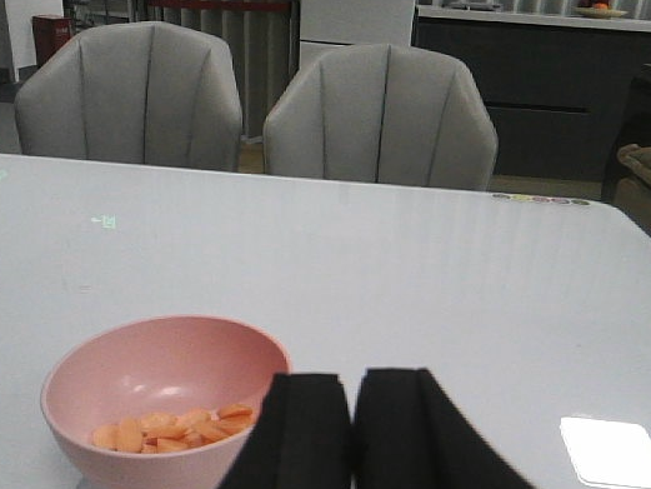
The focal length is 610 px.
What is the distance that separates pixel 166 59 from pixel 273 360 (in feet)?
3.67

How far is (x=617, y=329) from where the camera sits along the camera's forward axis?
0.55m

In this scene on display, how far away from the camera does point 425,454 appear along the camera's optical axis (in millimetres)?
94

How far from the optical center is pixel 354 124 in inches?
51.48

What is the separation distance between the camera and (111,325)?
1.685 feet

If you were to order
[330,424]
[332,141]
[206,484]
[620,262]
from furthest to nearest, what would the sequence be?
1. [332,141]
2. [620,262]
3. [206,484]
4. [330,424]

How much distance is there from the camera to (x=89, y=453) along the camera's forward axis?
0.971 feet

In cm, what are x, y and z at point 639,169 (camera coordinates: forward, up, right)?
(150.1, 18.3, 76.6)

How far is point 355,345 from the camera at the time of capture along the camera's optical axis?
504mm

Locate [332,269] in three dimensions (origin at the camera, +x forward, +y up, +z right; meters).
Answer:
(0.635, -0.026, 0.008)

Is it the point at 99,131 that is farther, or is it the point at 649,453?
the point at 99,131

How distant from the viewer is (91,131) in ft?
4.45

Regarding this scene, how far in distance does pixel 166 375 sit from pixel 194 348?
0.081ft

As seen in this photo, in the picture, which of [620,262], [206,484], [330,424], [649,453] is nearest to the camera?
[330,424]

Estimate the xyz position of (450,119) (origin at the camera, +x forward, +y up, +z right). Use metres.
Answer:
(1.245, 0.253, 0.253)

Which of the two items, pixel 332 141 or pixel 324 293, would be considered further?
pixel 332 141

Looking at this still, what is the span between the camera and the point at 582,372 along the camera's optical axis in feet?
1.59

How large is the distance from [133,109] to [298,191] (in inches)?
26.55

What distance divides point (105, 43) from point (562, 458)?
127.3 cm

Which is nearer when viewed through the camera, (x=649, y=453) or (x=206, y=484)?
(x=206, y=484)

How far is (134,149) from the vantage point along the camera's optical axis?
4.549ft

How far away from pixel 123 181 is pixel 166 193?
2.97 inches

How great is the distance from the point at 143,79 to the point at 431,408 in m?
1.39
